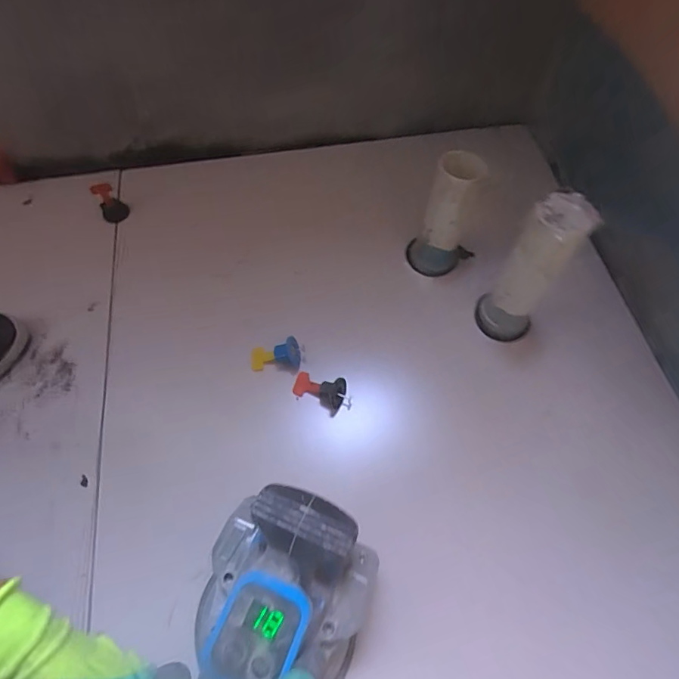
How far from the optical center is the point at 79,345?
1.667 feet

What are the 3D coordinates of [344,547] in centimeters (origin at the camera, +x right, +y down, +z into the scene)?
(0.3, 14.2, 30.7)

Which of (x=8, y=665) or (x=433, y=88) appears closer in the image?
(x=8, y=665)

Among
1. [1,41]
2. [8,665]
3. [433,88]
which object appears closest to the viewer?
[8,665]

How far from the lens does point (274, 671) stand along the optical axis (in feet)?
0.94

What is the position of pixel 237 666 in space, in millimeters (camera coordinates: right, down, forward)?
(-66, 211, 289)

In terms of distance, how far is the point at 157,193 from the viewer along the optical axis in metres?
0.64

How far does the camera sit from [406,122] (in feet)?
2.14

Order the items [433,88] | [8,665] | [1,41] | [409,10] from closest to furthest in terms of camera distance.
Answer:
1. [8,665]
2. [1,41]
3. [409,10]
4. [433,88]

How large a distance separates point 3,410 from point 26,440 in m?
0.04

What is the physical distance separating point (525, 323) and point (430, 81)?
0.35 m

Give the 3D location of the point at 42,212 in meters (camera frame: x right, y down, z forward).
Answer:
(-0.400, -0.171, 0.604)

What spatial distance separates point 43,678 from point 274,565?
0.470ft

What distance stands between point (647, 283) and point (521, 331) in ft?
0.49

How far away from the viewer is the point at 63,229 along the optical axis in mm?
621

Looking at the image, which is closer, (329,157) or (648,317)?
(648,317)

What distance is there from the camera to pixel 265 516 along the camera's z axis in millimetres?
315

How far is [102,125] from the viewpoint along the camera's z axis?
532mm

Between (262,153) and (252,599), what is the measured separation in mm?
554

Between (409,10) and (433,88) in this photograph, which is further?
(433,88)

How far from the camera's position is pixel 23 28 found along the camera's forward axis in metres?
0.35

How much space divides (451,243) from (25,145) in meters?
0.52

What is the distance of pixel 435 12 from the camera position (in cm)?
49.1
